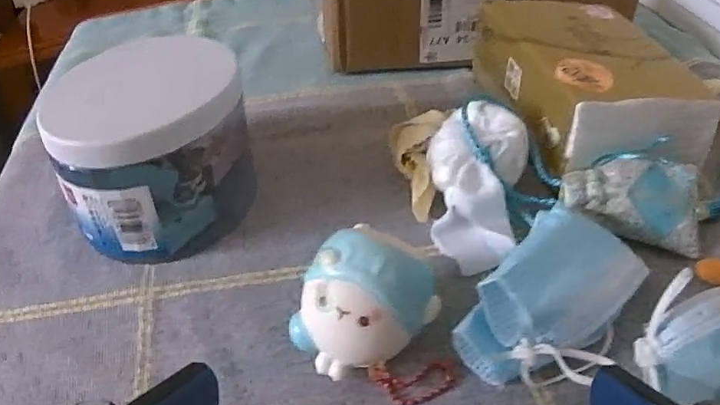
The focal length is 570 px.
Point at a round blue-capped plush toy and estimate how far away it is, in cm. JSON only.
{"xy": [366, 294], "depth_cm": 18.7}
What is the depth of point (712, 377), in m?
0.171
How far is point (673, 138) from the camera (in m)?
0.270
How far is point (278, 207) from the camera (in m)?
0.278
